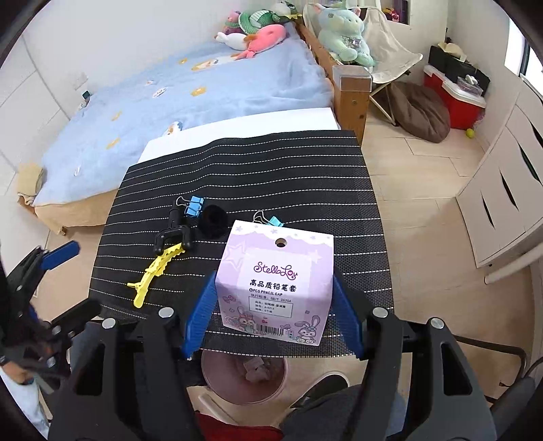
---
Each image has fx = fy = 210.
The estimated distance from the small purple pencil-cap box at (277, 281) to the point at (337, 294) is 0.032 m.
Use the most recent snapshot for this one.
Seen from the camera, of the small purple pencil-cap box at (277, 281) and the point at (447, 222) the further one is the point at (447, 222).
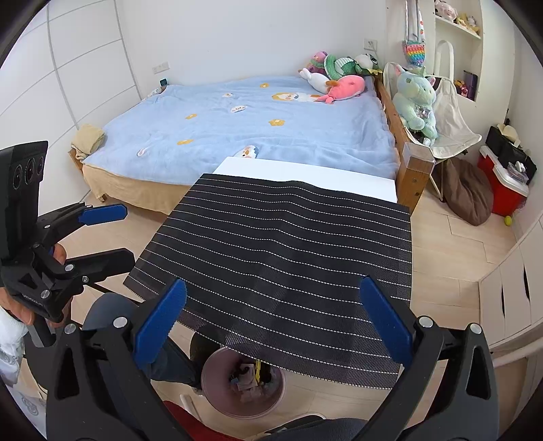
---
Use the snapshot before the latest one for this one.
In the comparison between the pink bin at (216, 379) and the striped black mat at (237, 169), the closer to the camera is the striped black mat.
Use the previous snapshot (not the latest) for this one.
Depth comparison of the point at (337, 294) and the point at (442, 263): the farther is the point at (442, 263).
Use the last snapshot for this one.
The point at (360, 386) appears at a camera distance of 0.161 m.
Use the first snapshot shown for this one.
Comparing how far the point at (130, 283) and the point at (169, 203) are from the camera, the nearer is the point at (130, 283).
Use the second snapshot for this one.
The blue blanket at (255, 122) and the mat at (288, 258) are 0.691 m apart.
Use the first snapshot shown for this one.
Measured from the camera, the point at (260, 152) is 0.294 m away.
